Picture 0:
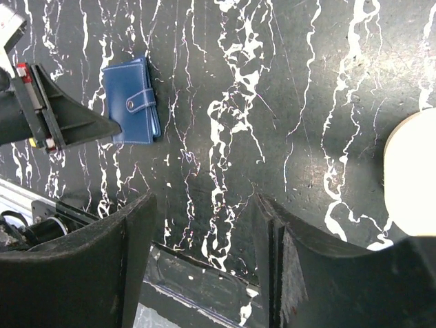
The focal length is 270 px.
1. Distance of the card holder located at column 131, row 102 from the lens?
34.8 centimetres
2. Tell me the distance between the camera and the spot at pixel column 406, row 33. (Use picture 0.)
21.8 centimetres
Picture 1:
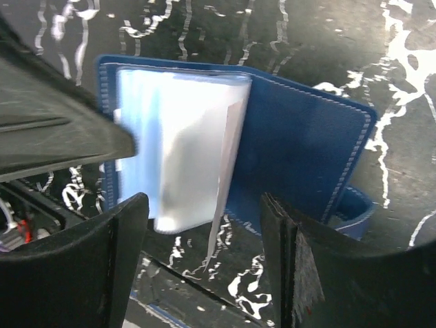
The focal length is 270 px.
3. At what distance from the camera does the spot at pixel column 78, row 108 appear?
13.3 centimetres
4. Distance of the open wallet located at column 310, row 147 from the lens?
14.1 centimetres
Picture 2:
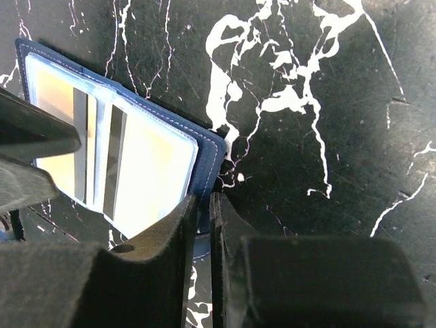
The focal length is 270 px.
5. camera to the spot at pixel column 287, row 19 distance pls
10.4 centimetres
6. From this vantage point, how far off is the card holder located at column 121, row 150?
16.0 centimetres
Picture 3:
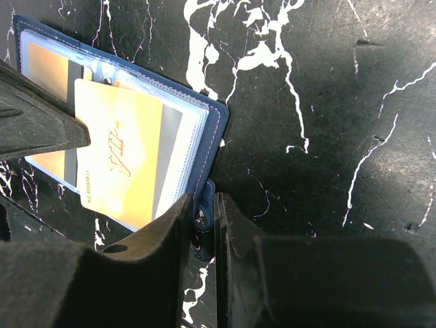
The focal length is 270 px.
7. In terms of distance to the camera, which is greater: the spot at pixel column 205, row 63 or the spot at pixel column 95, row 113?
the spot at pixel column 95, row 113
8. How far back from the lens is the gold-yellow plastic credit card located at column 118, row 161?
16.1 centimetres
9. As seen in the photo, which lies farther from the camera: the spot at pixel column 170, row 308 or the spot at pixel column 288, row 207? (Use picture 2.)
the spot at pixel column 288, row 207
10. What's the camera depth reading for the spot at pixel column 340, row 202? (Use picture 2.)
12.1 centimetres
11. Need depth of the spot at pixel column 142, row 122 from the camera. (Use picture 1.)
14.4 centimetres
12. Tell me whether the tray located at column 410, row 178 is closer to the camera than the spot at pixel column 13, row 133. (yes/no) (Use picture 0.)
yes
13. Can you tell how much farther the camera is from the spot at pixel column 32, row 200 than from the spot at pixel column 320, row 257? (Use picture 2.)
8.1 centimetres
